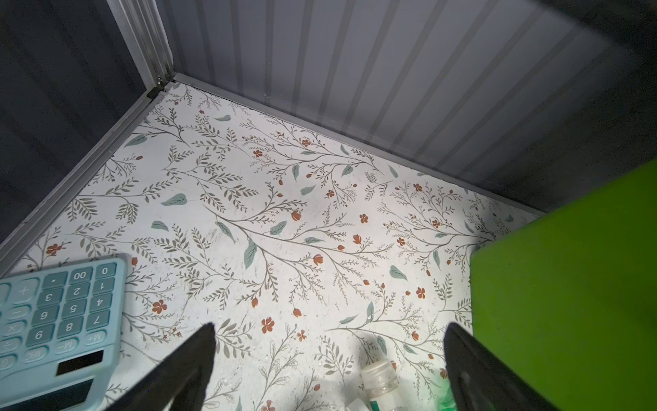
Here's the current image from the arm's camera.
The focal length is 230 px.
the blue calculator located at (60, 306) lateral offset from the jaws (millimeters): left 274
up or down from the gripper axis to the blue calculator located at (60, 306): down
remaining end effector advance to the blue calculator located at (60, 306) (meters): 0.111
